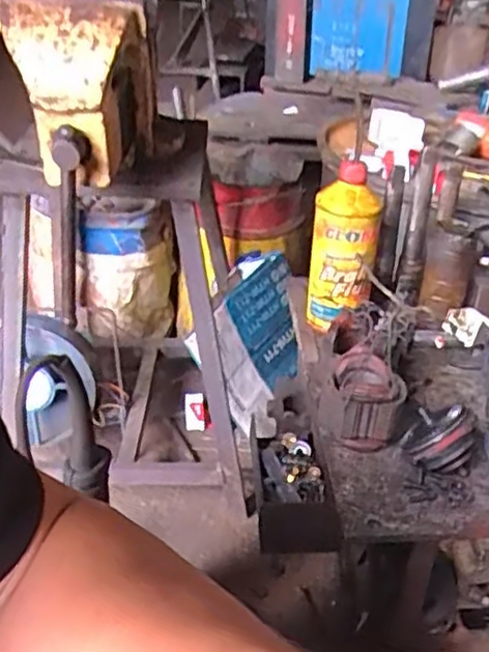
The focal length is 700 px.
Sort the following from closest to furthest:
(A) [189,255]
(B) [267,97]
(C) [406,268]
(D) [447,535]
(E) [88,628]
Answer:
(E) [88,628]
(D) [447,535]
(A) [189,255]
(C) [406,268]
(B) [267,97]

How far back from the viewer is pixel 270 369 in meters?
1.233

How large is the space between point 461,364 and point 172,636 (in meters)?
0.761

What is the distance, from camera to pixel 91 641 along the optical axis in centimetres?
26.3

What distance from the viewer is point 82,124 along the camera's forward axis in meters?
0.752

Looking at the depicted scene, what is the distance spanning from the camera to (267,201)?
121.7cm

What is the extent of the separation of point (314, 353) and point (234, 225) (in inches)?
14.99

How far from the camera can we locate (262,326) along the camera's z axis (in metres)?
1.227

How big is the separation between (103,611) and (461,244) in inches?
31.00

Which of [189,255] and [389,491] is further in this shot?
[189,255]

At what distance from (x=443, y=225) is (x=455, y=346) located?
0.533 feet

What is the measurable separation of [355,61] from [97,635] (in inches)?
95.90

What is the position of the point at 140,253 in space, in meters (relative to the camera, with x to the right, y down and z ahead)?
(-0.181, -0.122, 1.303)

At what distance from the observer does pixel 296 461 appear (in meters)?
0.766

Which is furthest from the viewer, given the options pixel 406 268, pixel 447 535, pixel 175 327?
pixel 175 327

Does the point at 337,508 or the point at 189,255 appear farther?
the point at 189,255

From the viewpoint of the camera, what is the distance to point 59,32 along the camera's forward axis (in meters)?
0.738

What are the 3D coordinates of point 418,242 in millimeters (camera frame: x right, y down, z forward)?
(252, -120, 1020)

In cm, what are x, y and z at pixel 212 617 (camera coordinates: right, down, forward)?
(-1.3, 11.2, 25.9)

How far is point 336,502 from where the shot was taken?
687 mm

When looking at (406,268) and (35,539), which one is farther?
(406,268)

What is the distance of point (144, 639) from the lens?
0.828ft

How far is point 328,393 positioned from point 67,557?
482 millimetres
